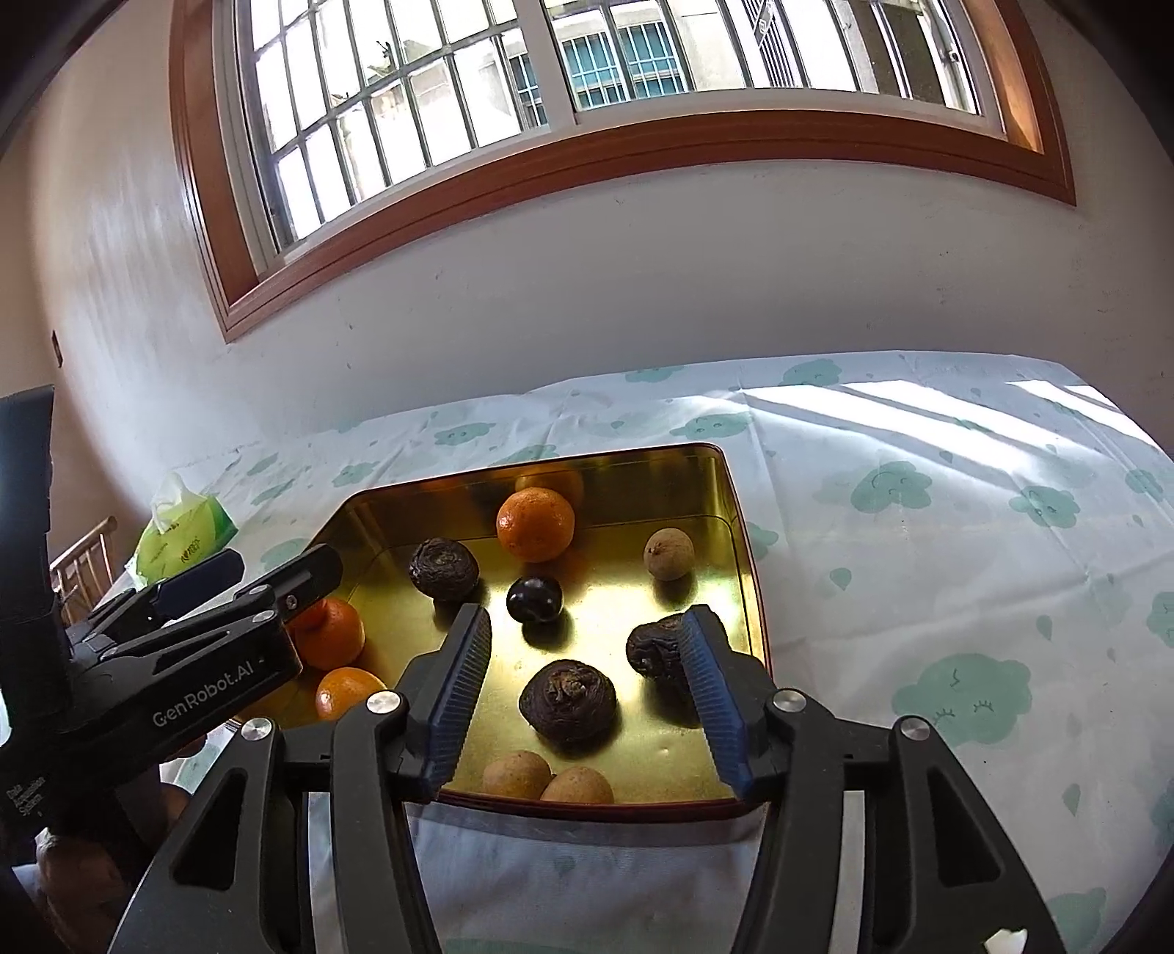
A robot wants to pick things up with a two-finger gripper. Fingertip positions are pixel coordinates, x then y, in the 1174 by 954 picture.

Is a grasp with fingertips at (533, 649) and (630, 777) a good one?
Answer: Yes

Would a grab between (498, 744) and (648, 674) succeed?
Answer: No

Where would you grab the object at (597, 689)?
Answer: [[522, 674], [635, 748]]

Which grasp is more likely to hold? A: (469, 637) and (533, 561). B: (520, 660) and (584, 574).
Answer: B

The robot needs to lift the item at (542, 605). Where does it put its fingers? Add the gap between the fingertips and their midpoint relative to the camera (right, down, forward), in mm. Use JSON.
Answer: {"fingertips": [[492, 619], [589, 600]], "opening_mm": 49, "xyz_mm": [-22, 54, 214]}

